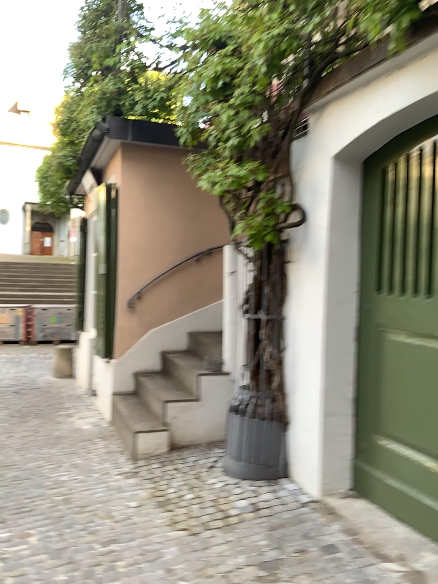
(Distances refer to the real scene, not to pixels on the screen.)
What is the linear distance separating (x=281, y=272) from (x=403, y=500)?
148 cm

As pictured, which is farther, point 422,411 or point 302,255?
point 302,255

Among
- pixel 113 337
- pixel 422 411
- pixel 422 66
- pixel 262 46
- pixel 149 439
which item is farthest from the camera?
pixel 113 337

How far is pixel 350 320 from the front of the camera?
2.77 metres

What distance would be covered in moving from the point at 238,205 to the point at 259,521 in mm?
2187

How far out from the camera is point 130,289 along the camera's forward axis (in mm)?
4886

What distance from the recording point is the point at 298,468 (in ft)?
9.74

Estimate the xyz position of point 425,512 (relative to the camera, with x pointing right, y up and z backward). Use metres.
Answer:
(0.93, -0.99, -2.33)

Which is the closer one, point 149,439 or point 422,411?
point 422,411

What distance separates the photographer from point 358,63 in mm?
2470

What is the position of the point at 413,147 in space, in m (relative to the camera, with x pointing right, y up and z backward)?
(0.93, 0.69, -2.45)

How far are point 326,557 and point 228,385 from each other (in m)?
1.86

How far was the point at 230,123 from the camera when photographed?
328cm

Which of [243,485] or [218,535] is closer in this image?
[218,535]

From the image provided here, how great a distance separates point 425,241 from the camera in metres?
2.37

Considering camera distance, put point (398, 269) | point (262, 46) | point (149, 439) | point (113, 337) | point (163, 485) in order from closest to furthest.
point (398, 269) → point (262, 46) → point (163, 485) → point (149, 439) → point (113, 337)

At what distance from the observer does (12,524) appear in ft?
8.92

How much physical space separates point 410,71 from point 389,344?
51.3 inches

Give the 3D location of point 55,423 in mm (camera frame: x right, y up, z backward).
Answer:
(-1472, -1186, -4656)

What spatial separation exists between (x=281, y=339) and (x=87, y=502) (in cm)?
148

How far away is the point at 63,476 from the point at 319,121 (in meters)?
2.74

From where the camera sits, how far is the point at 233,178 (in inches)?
125

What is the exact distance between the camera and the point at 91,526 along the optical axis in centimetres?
262
